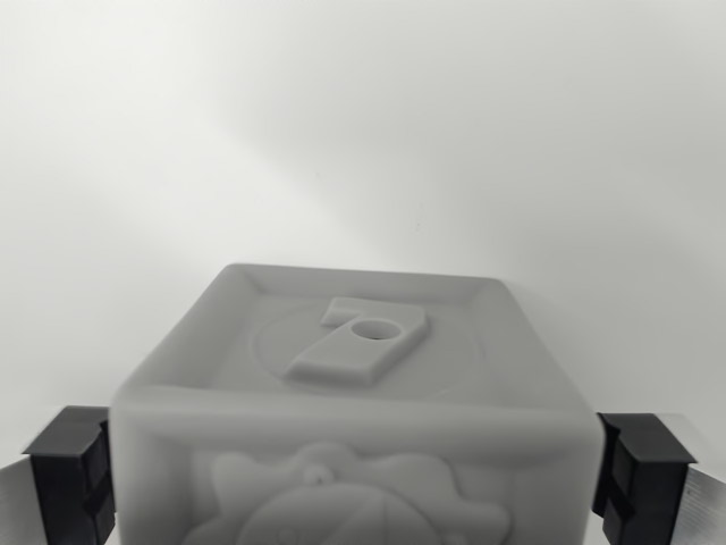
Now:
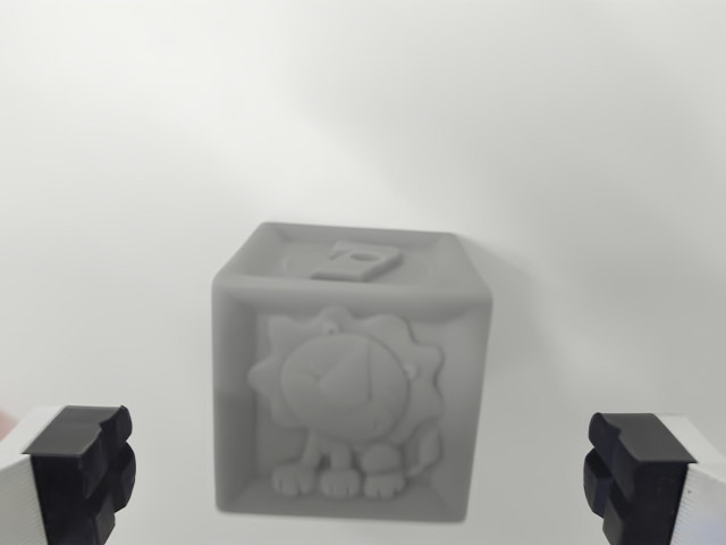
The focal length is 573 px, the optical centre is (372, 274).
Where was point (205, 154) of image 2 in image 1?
[147, 169]
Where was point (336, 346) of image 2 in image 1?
[328, 504]
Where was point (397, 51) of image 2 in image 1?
[424, 19]
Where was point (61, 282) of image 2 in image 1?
out of view
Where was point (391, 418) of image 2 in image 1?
out of view
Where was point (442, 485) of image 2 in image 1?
out of view
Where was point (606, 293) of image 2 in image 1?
[714, 364]
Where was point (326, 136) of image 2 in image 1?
[319, 144]
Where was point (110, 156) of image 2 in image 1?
[11, 171]
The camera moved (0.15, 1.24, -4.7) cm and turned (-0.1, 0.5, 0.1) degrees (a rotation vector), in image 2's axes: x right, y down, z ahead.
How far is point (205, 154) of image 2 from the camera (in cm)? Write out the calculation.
Match in image 1: (147, 169)
Lens distortion: small
Without the rotation = (147, 169) rotated by (0.1, -0.5, -0.1) degrees = (141, 168)
Disparity in x = 141 - 205 = -64 px
Pixels from centre = 141 - 372 = -231 px
Depth = (focal length · move right - pixels from centre · move ahead) / disparity = (573 · 0.15 - (-231) · (-4.7)) / (-64) = (85.95 - 1085.7) / (-64) = -999.75 / (-64) = 15.6 cm
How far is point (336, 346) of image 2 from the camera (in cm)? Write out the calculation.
Match in image 1: (328, 504)
Lens distortion: small
Without the rotation = (328, 504) rotated by (0.1, -0.5, -0.1) degrees = (323, 503)
Disparity in y = 503 - 346 = 157 px
Pixels from centre = 503 - 274 = 229 px
Depth = (focal length · move down - pixels from centre · move ahead) / disparity = (573 · 1.24 - 229 · (-4.7)) / 157 = (710.52 - (-1076.3)) / 157 = 1786.82 / 157 = 11.4 cm
